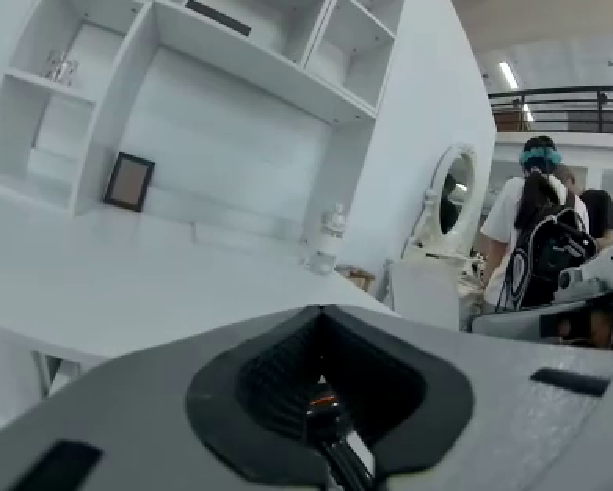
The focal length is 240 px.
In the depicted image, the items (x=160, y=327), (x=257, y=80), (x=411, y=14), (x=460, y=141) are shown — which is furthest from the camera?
(x=460, y=141)

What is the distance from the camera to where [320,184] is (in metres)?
0.877

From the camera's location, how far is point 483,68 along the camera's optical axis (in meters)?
3.376

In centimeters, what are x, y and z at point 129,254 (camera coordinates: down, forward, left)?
(3.1, 39.0, 32.6)

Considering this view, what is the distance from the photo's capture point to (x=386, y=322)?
0.095 metres

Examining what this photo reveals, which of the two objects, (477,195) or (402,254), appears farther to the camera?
(477,195)

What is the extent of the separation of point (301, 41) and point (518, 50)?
560.7 centimetres

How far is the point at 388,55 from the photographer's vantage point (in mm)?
610

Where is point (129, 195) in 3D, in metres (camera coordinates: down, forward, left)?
(-0.123, 0.593, 0.519)

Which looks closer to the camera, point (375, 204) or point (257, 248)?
point (257, 248)

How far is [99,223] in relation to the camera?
0.439 metres

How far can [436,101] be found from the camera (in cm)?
111.8

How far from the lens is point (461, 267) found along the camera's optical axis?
1393 millimetres

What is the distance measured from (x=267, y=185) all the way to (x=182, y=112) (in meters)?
0.379

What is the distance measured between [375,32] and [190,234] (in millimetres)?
898

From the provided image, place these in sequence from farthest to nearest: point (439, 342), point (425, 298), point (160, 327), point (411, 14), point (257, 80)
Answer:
point (411, 14)
point (425, 298)
point (257, 80)
point (160, 327)
point (439, 342)

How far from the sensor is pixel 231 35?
398 mm

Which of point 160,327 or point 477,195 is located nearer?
point 160,327

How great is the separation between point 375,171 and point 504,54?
5.281 meters

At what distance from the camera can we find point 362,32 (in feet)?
1.980

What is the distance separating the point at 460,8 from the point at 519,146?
3.272 metres

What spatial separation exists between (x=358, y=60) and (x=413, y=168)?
65.9 centimetres

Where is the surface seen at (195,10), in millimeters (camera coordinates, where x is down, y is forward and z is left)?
(-594, 395, 308)
